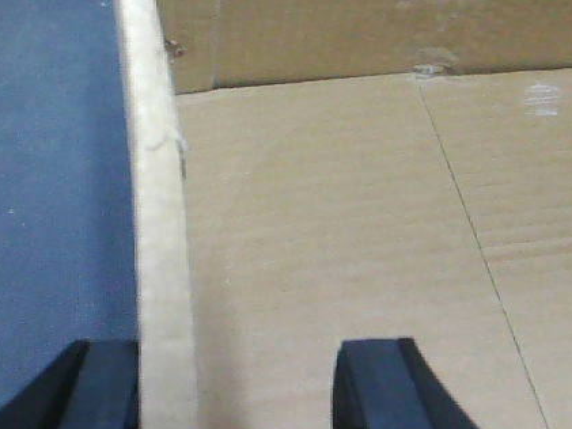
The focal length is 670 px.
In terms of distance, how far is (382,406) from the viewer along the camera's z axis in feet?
0.293

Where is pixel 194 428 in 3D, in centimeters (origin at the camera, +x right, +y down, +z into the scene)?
(-1.2, 2.7, 8.7)

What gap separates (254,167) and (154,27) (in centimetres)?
21.2

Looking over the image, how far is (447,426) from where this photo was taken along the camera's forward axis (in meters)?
0.087

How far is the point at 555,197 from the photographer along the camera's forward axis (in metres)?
0.339

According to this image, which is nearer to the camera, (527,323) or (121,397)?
(121,397)

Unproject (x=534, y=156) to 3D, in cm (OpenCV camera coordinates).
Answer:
(12.5, -2.9, 34.9)

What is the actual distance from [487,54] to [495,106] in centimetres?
2.7

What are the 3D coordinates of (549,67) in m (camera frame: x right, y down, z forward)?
(0.145, -0.082, 0.381)

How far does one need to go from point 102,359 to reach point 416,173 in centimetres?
25.8

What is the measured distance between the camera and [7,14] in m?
0.653

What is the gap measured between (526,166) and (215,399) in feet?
0.629

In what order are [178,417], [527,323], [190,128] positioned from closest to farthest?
[178,417], [527,323], [190,128]

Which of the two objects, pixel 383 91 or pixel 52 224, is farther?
pixel 52 224

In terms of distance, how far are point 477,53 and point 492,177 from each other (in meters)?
0.068

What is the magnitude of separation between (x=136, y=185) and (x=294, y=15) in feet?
0.729

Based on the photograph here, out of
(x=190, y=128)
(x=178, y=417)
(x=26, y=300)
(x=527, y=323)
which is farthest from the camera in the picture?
(x=26, y=300)

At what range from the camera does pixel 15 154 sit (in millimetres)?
527

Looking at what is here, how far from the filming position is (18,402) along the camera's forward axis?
8.8 centimetres

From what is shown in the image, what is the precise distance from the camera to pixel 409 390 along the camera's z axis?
0.093 meters

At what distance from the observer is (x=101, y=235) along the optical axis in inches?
16.08

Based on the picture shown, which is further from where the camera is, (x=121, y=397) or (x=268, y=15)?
(x=268, y=15)

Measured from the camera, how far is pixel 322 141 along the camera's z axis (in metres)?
0.340
